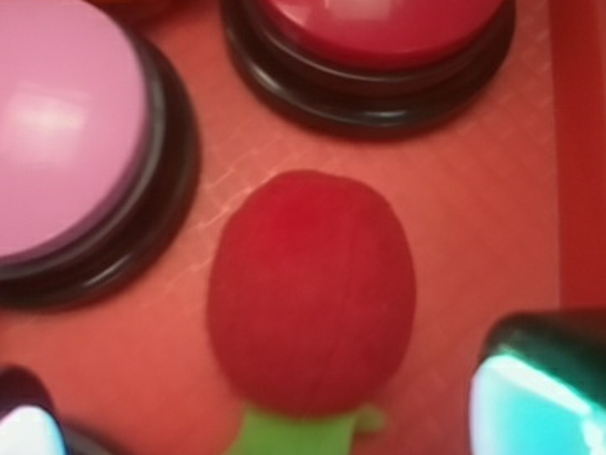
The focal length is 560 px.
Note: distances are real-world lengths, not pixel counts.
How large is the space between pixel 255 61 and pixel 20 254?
0.261 ft

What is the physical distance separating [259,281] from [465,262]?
70 millimetres

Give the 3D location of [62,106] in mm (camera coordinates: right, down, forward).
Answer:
(-55, -28, 123)

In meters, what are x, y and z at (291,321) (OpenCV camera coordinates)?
(-0.002, 0.018, 0.110)

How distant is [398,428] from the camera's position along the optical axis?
144mm

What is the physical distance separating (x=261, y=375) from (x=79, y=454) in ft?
0.171

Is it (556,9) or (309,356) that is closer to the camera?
(309,356)

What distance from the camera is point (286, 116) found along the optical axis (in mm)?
160

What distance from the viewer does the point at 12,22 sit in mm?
129

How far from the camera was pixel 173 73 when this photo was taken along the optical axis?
14.4cm

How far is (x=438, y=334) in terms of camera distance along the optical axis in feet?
0.492

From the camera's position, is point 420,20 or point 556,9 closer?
point 420,20

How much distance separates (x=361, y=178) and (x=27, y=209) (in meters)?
0.088

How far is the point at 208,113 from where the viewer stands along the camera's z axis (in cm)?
16.3

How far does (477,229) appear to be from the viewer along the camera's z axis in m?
0.159

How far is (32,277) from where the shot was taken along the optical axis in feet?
0.411

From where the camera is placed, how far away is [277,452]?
12.5 centimetres

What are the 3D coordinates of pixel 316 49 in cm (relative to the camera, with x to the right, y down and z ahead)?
(0.4, -4.5, 13.7)

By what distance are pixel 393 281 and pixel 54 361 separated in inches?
3.67

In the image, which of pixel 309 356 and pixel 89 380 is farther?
pixel 89 380

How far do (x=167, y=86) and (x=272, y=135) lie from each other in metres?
0.037
